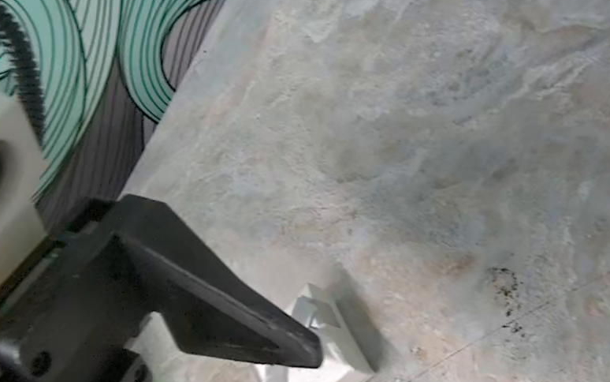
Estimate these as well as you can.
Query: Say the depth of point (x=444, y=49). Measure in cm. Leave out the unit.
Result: 42.9
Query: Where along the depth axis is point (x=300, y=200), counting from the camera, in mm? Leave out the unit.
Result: 466
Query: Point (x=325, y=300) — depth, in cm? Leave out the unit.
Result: 39.1
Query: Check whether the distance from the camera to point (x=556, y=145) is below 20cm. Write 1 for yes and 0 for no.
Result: 0
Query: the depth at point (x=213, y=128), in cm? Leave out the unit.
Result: 59.1
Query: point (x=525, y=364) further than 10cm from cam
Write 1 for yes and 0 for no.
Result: 1
